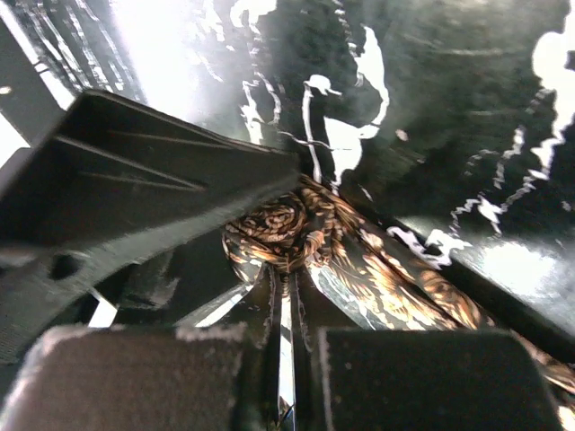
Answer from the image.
[request] Is the spot at 241,63 further away from the camera than the spot at 41,259?
A: No
B: Yes
[reply] B
[request] Camera distance of the spot at 251,161?
A: 8.5 cm
B: 12.5 cm
[reply] B
[request] How far does the camera sit from the spot at 351,221?
A: 27.2 cm
B: 12.8 cm
C: 57.9 cm
D: 122.9 cm
[reply] B
[request] What's the distance to the spot at 30,160 from the camera position?
A: 68.1 cm
B: 19.6 cm
C: 10.5 cm
D: 36.6 cm
[reply] C
[request] Say the depth of the spot at 460,299.
A: 10.8 cm
B: 5.1 cm
[reply] A
[request] Depth of the spot at 429,162 from the viewer?
A: 8.9 cm
B: 6.1 cm
[reply] A
